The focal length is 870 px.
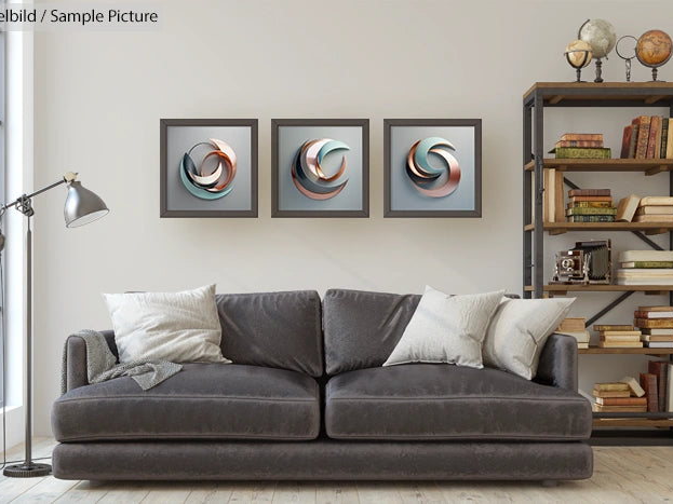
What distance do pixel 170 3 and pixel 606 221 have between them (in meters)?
2.83

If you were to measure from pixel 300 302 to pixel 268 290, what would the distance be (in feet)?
2.33

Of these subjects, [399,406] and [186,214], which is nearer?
[399,406]

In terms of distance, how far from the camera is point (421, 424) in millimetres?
3628

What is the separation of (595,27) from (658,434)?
2.32 metres

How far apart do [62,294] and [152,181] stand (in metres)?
0.85

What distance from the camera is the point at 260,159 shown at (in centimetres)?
511

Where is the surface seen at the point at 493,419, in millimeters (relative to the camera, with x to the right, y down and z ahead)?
(652, 697, 3626)

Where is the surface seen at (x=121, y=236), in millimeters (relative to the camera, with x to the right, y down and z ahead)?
(-1266, -89, 5091)

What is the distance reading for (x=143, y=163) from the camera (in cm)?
511

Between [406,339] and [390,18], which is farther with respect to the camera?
[390,18]

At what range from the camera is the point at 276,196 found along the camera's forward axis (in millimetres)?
4987

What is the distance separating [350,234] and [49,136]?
1872 mm

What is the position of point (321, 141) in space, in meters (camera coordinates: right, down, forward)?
(-0.09, -0.63, 5.00)

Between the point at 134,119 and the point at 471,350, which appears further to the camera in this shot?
the point at 134,119

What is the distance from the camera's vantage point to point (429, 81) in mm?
5144

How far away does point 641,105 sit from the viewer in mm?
5162

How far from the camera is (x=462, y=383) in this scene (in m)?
3.73

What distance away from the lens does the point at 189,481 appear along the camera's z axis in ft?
12.5

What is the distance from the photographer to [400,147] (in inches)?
198

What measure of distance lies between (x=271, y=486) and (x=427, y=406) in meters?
0.76
